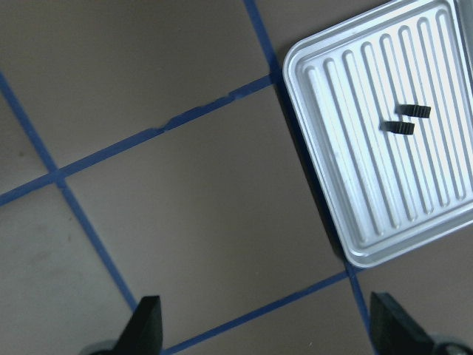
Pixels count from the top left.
Question: How far is the bearing gear at pixel column 403, row 128 from my fingertips (centimeters)? A rough figure will do.
Answer: 28

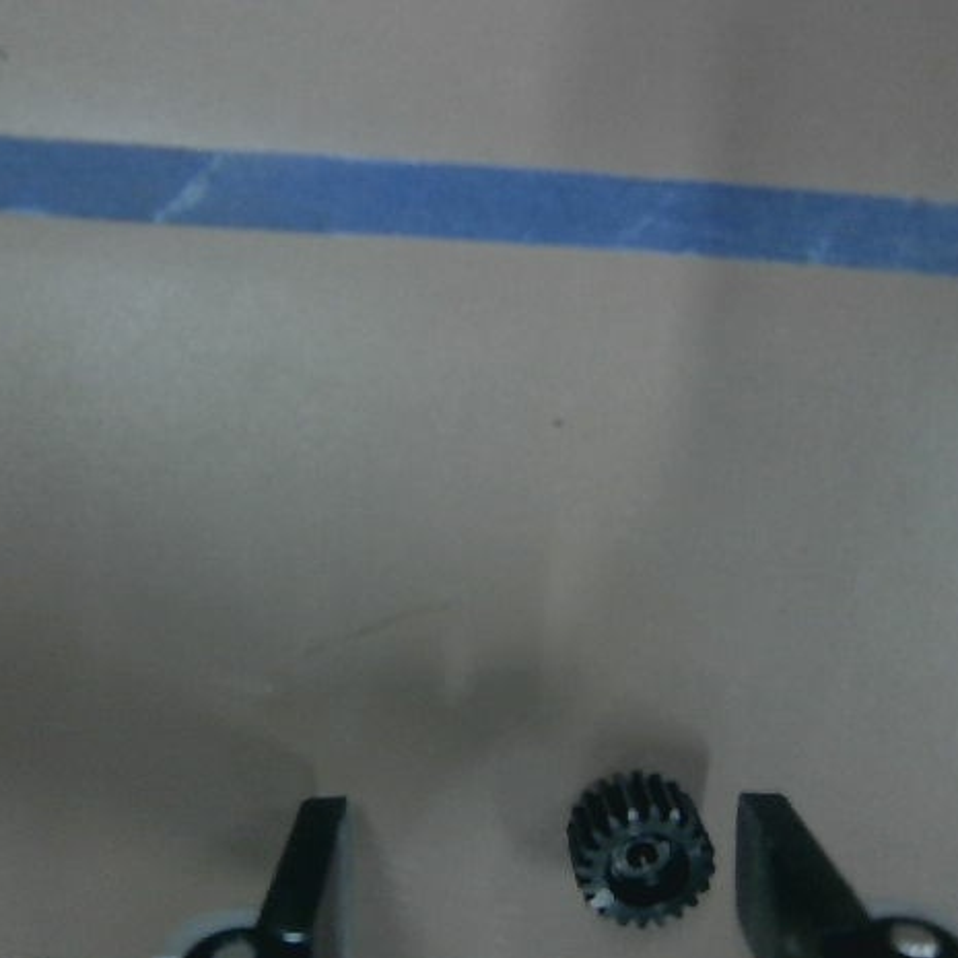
Question: How far is the gear from my fingertips (centimeters)? A rough figure will do.
Answer: 2

